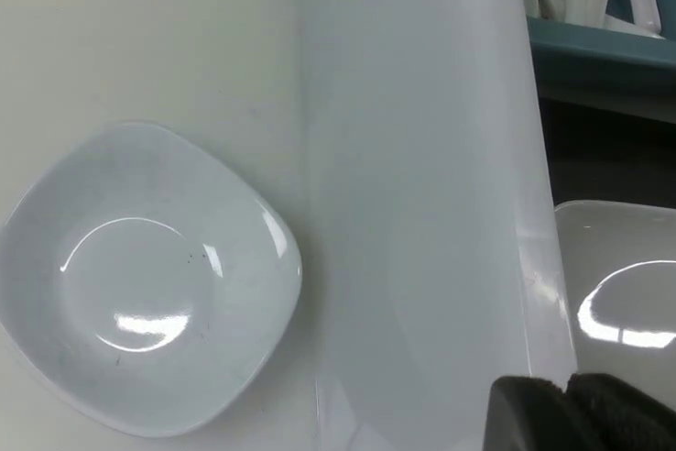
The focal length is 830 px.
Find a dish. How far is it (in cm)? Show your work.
Position in the image: (144, 257)
Edges: (42, 178), (248, 384)
Size in pixels = √((248 − 42)² + (384 − 178)²) = 291 px
Physical size ≈ 13.7 cm
Distance = focal length × physical size ÷ size in pixels = 830 × 13.7 ÷ 291 = 39.1 cm
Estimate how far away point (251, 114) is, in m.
0.43
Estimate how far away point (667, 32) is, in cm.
51.3
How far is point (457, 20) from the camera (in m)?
0.31
